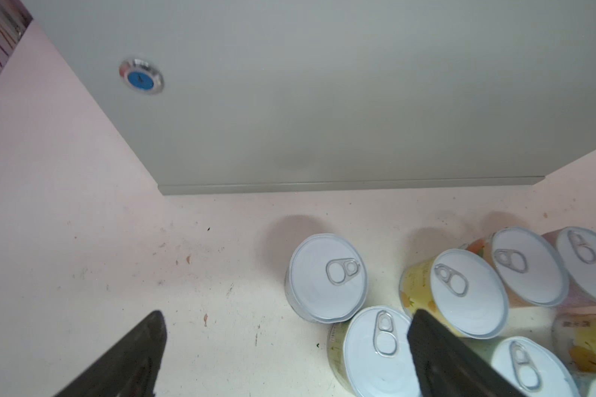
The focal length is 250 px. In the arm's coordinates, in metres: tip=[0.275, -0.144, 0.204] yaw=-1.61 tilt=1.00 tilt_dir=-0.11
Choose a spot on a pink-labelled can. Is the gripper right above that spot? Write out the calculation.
Pink-labelled can: at (578, 248)
Spot straight below the gripper: (262, 337)
Error right in the picture ≈ 0.333 m
Error up in the picture ≈ 0.074 m
Picture right, in the arm's axes = (cos(yaw), sin(yaw)) = (cos(-1.61), sin(-1.61)) = (-0.039, -0.999)
Picture up, in the arm's axes = (-sin(yaw), cos(yaw)) = (0.999, -0.039)
Move = error right × picture right + error up × picture up = 0.333 × (-0.039, -0.999) + 0.074 × (0.999, -0.039) = (0.061, -0.336) m
New position = tip + move = (0.275, -0.144) + (0.061, -0.336) = (0.336, -0.480) m
Distance to move = √(0.061² + (-0.336)²) = 0.341 m
Lined up (within 0.02 m)? 0.341 ≥ 0.02, so no
